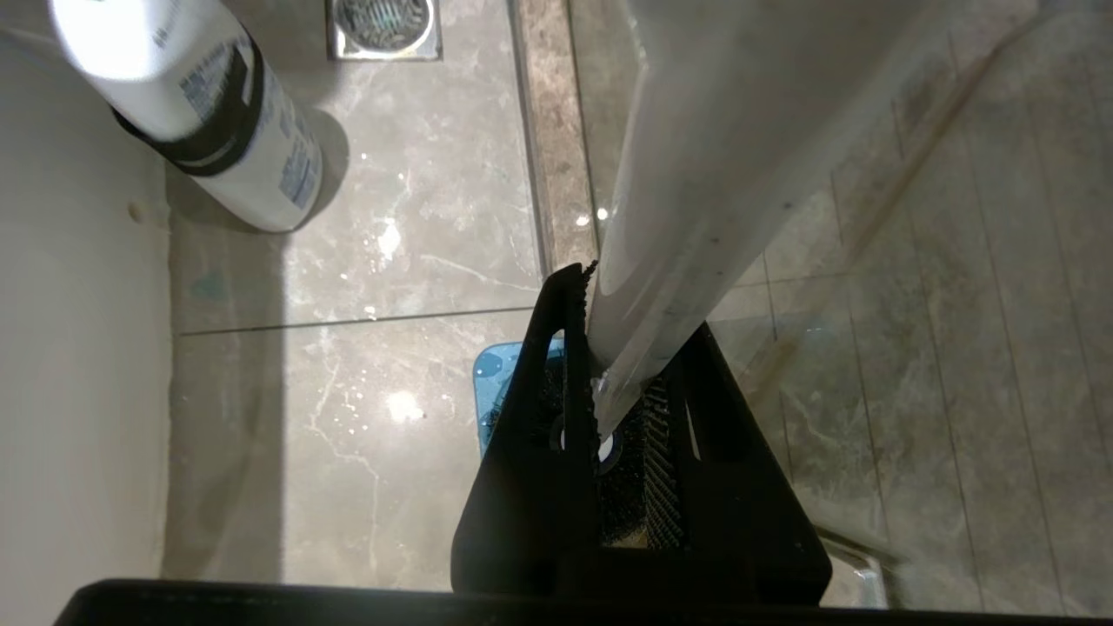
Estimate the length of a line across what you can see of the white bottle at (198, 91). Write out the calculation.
True span: about 8.4 cm
Opposite edges: (143, 138), (253, 46)
Apparent span = sqrt((253 - 143)^2 + (138 - 46)^2) = 143 px
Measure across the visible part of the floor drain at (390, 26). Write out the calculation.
True span: about 7.9 cm
Opposite edges: (341, 26), (428, 26)
Apparent span = 428 - 341 = 87 px
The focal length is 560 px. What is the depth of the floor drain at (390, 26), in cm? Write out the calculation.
Depth = focal length * true span / apparent span = 560 * 7.9 / 87 = 50.9 cm
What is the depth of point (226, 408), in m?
0.45
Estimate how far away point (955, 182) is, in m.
0.57
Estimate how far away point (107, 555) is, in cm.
36.5
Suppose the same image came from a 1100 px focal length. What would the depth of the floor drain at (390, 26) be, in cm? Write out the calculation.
Depth = focal length * true span / apparent span = 1100 * 7.9 / 87 = 99.9 cm
